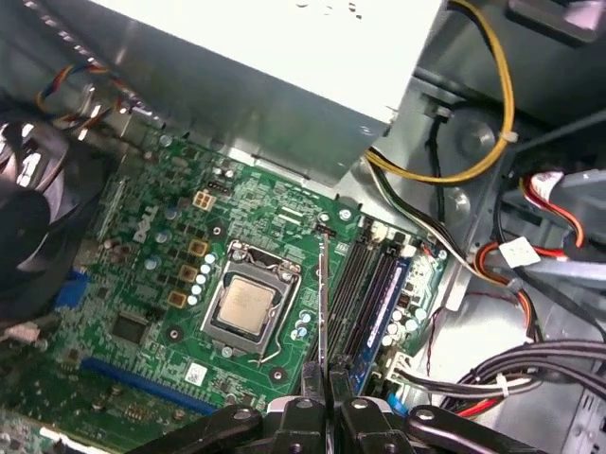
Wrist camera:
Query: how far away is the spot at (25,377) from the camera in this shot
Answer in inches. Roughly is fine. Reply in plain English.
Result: Seen from the camera, the spot at (25,377) lies at a depth of 8 in.
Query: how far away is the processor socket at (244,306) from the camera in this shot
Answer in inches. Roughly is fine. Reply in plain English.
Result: Seen from the camera, the processor socket at (244,306) lies at a depth of 10 in.
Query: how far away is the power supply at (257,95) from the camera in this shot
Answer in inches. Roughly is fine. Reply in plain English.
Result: Seen from the camera, the power supply at (257,95) lies at a depth of 5 in.
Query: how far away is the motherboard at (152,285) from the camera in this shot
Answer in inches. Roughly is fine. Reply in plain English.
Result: Seen from the camera, the motherboard at (152,285) lies at a depth of 10 in.
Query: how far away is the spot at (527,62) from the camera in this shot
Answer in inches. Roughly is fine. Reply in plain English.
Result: Seen from the camera, the spot at (527,62) lies at a depth of 8 in.
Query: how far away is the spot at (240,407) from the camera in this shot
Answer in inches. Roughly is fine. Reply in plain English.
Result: Seen from the camera, the spot at (240,407) lies at a depth of 4 in.
